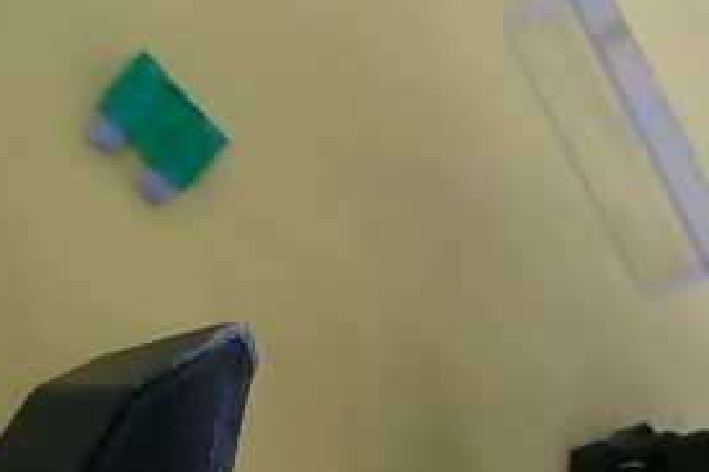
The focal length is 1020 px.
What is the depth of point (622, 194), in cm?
29.6
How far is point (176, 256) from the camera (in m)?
0.145
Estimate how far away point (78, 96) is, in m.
0.142
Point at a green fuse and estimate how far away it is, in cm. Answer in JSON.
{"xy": [145, 114], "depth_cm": 14.8}
